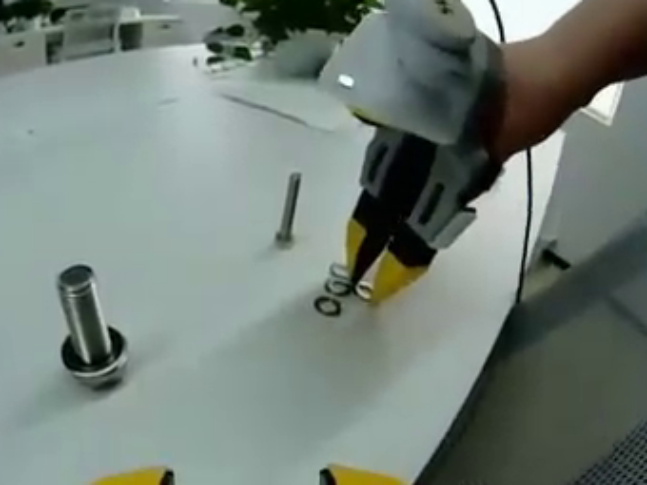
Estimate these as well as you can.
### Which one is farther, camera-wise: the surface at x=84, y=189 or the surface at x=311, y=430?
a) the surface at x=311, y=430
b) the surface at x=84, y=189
b

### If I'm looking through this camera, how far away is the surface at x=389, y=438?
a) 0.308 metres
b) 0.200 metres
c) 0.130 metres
b

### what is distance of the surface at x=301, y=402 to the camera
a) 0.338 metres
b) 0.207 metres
b

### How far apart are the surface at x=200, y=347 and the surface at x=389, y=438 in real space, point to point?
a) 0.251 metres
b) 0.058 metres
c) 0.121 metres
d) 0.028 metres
c

